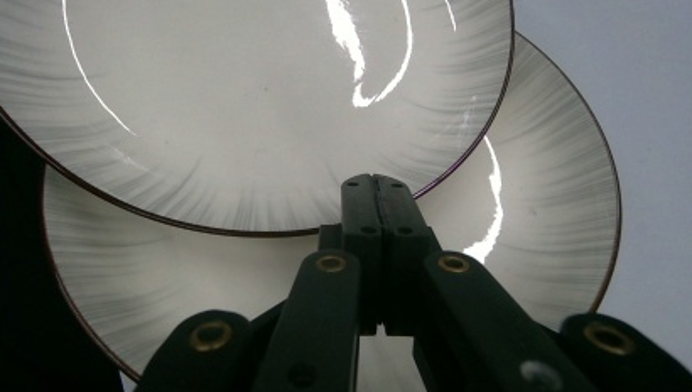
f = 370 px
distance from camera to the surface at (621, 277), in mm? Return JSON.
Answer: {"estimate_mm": 143}
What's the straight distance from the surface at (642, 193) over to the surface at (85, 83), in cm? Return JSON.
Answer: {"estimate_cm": 22.9}
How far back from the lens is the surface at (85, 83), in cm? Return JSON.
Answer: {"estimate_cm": 12.3}
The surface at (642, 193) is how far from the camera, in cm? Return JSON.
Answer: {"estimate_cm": 16.5}
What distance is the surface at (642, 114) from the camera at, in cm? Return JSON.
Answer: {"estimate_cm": 19.1}
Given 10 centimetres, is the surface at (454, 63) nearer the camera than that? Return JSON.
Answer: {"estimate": false}
